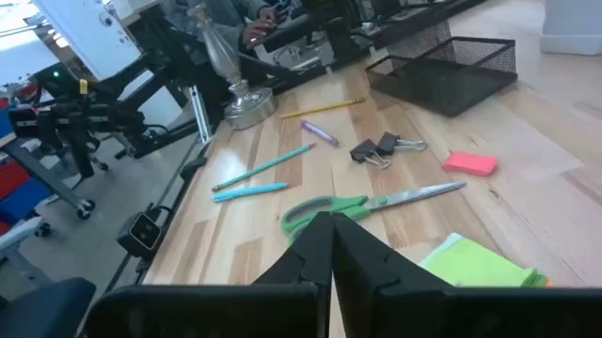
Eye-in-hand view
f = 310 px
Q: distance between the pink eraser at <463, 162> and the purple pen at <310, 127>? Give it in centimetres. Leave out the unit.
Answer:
27.0
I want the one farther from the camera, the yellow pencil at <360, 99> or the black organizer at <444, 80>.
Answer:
yellow pencil
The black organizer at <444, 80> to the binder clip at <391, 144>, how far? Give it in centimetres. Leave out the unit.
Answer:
13.1
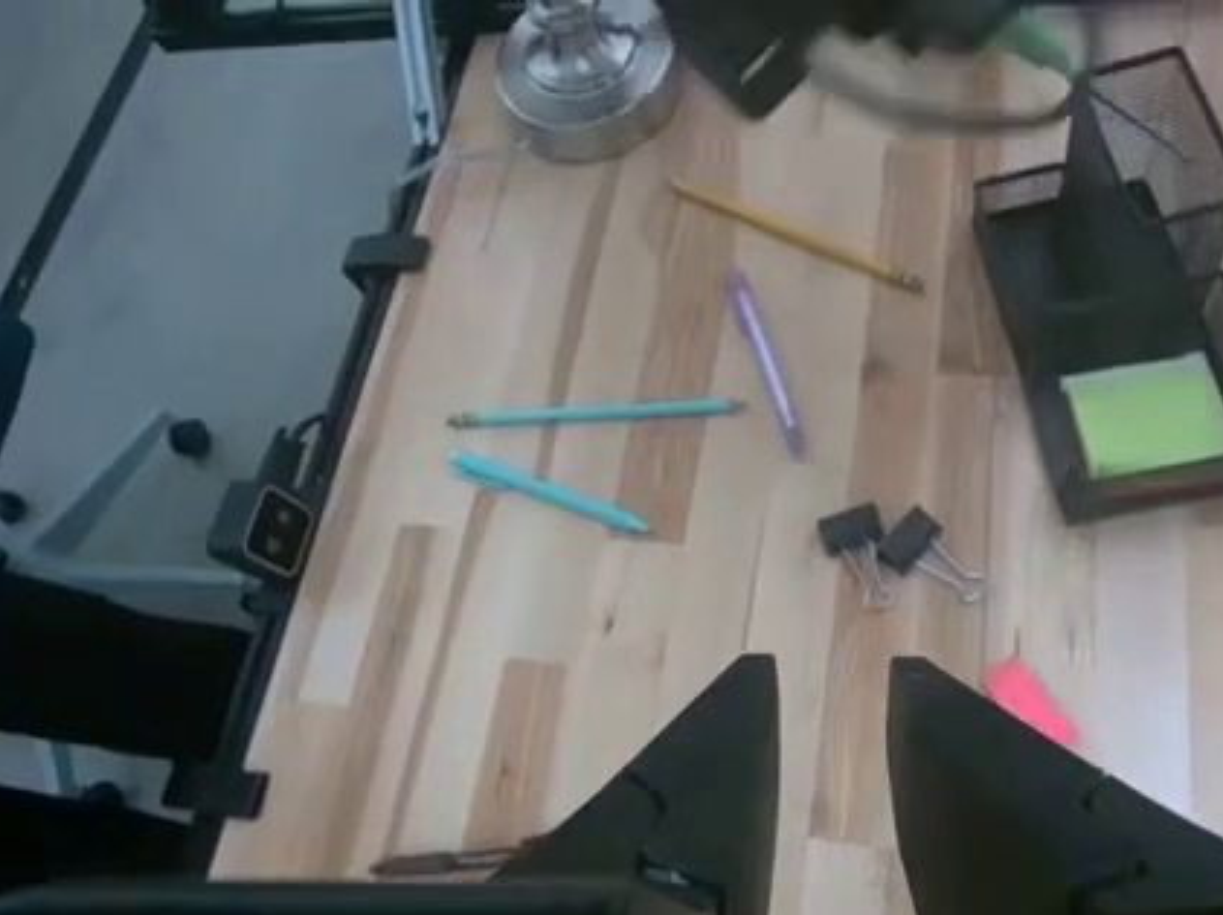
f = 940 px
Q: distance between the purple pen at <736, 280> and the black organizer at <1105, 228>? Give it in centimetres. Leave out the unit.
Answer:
21.7
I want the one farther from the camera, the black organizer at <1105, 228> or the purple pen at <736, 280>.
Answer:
purple pen
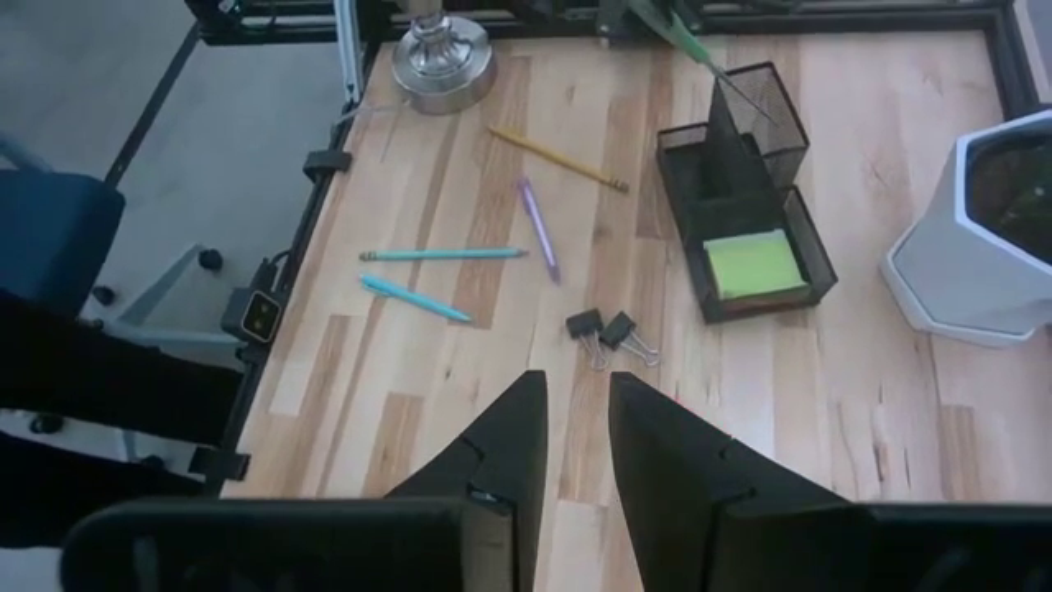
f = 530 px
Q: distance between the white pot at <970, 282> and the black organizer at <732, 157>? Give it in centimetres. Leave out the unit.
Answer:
21.1
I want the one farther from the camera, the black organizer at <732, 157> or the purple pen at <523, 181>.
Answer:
purple pen
